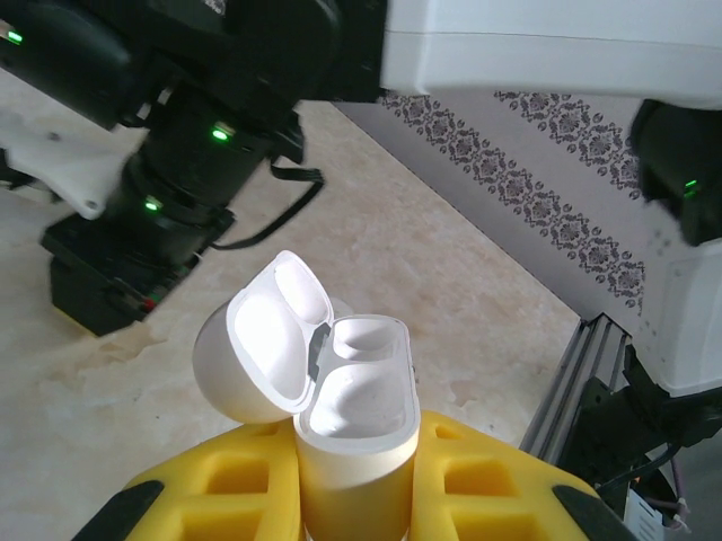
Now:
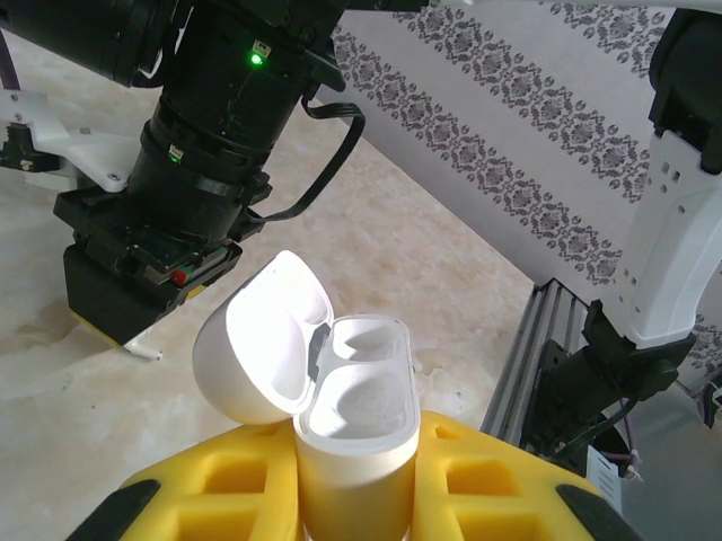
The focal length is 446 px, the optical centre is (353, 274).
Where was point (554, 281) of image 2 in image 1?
[603, 316]
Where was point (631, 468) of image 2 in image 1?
[677, 517]
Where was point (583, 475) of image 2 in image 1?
[621, 519]
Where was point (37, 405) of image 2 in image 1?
[114, 412]
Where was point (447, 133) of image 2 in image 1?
[494, 167]
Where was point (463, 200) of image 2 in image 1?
[509, 232]
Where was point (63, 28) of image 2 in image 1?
moved
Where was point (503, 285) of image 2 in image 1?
[546, 319]
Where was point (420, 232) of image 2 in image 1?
[462, 265]
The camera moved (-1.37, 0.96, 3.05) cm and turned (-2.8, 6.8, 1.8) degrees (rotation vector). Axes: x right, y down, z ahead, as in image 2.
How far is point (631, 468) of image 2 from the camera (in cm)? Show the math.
Match in image 1: (677, 517)
Lens distortion: small
Corrected for the turn = (677, 517) rotated by (2.8, -6.8, -1.8) degrees = (602, 465)
Disparity in x = 602 - 631 = -29 px
Pixels from centre = 602 - 353 = 249 px
Depth = (focal length * move right - pixels from centre * move ahead) / disparity = (446 * (-1.37) - 249 * 3.05) / (-29) = (-611.02 - 759.45) / (-29) = -1370.47 / (-29) = 47.3 cm
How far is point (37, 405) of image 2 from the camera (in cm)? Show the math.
Match in image 1: (114, 412)
Lens distortion: small
Corrected for the turn = (114, 412) rotated by (2.8, -6.8, -1.8) degrees = (50, 406)
Disparity in x = 50 - 37 = 13 px
Pixels from centre = 50 - 353 = -303 px
Depth = (focal length * move right - pixels from centre * move ahead) / disparity = (446 * (-1.37) - (-303) * 3.05) / 13 = (-611.02 - (-924.15)) / 13 = 313.13 / 13 = 24.1 cm
